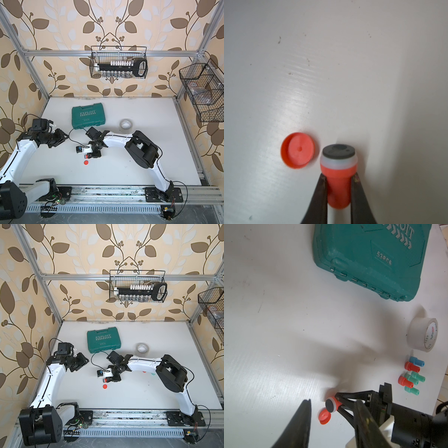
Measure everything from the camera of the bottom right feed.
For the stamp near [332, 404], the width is 3 cm.
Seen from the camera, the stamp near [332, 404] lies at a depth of 25 cm.
